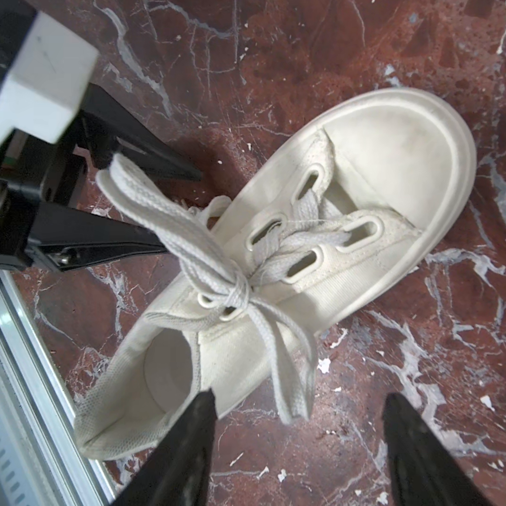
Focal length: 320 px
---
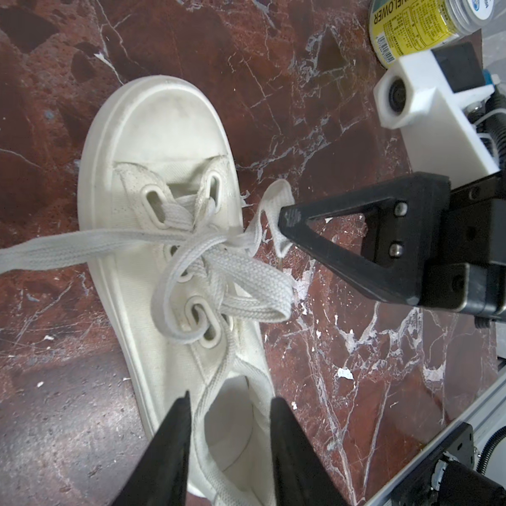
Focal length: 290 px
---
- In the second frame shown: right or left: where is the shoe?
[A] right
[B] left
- B
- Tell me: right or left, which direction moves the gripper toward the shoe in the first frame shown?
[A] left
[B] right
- B
